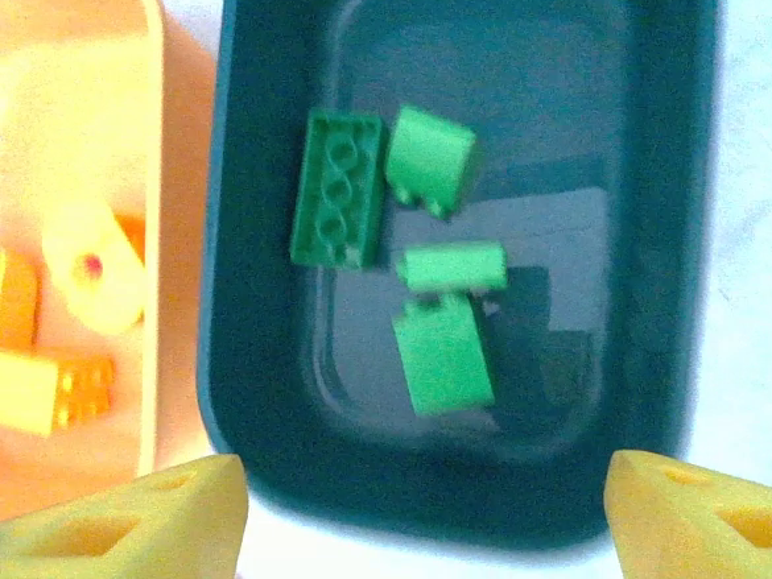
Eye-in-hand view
To get to the orange-yellow tub @ (107, 85), what vertical direction in the photo does the green brick @ (438, 336) need to move in? -> Up
On which side of the orange-yellow tub @ (107, 85) do the gripper's jaws appear in the photo, left or right? -> Right
I need the orange-yellow tub @ (107, 85) at the green brick @ (438, 336). Do I move it left or right in the picture? -> Right
